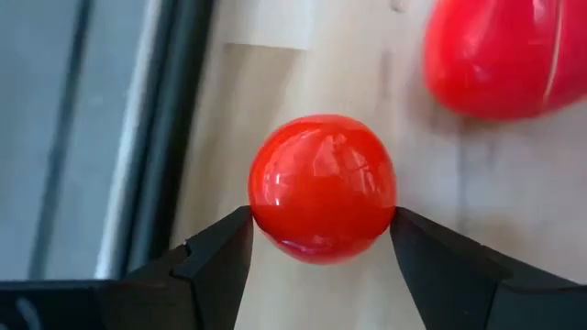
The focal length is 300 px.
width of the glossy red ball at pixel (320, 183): 0.051 metres
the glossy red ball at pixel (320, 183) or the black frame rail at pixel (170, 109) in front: The glossy red ball
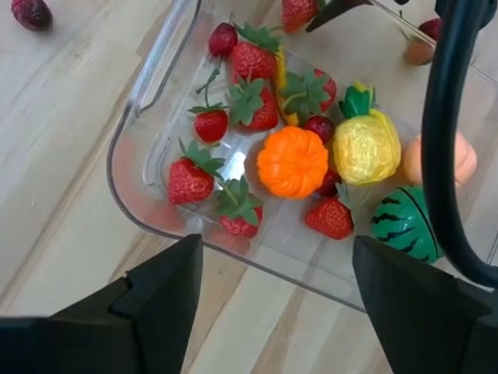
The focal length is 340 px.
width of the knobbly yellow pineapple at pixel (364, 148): 0.043 metres
